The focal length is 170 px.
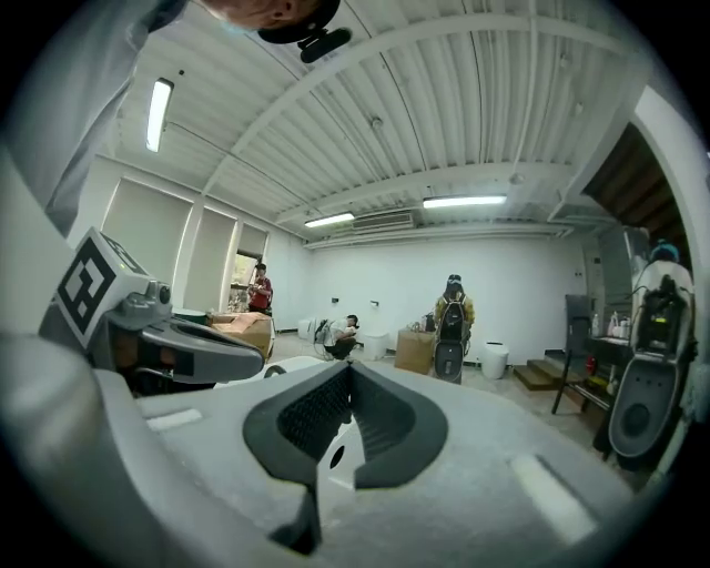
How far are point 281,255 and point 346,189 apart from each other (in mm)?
2539

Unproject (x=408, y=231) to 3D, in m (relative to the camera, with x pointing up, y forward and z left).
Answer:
(0.976, 3.121, -1.128)

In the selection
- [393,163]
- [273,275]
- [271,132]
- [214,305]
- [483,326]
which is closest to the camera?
[271,132]

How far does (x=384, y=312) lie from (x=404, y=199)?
231.0 cm

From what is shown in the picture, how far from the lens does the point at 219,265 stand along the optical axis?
117.31 inches

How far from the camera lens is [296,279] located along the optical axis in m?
4.635

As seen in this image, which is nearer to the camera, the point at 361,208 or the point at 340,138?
the point at 340,138

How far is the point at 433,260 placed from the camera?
10.523 ft

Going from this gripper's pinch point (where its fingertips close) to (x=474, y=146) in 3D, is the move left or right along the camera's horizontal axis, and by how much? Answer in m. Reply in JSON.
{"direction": "right", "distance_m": 1.421}

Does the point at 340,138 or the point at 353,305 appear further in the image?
the point at 353,305

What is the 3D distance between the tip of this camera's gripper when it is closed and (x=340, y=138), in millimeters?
2302

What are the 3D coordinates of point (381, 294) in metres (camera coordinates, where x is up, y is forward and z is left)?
(-0.302, 3.694, -0.665)

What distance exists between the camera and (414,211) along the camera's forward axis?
9.843ft

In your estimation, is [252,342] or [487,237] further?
[487,237]

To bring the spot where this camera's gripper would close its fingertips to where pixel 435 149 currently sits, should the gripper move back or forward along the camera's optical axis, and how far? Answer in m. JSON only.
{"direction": "forward", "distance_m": 1.451}

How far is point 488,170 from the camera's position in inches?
58.61

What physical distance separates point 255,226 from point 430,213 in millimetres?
3874

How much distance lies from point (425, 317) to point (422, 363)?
2.668ft

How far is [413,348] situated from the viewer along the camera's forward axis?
8.120 ft

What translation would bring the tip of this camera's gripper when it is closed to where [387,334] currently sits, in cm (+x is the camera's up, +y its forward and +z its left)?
(-103.8, 318.2, -75.0)

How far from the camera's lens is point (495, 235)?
99.34 inches

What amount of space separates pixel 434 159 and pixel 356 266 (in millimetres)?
2838

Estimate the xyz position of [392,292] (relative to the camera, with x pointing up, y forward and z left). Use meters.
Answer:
(-0.245, 3.570, -0.887)

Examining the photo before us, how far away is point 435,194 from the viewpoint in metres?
2.398

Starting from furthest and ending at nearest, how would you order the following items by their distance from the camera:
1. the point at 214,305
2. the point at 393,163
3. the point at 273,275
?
1. the point at 273,275
2. the point at 214,305
3. the point at 393,163

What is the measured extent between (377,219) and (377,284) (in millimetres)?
1440

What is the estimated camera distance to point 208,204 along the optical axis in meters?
2.577
